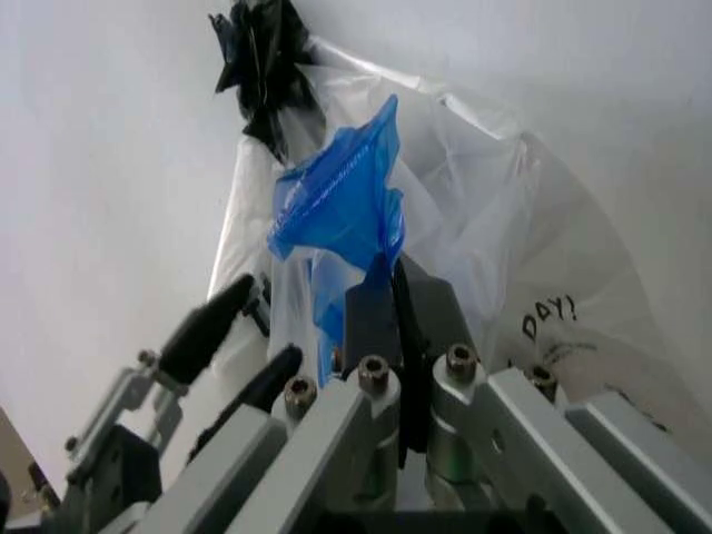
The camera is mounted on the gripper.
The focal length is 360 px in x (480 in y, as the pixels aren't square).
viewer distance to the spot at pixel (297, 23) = 29.6 cm
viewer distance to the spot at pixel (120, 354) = 52.4 cm
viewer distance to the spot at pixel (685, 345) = 27.8 cm
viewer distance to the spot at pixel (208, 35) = 34.7 cm
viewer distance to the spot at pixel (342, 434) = 6.9 cm
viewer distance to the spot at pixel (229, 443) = 7.2 cm
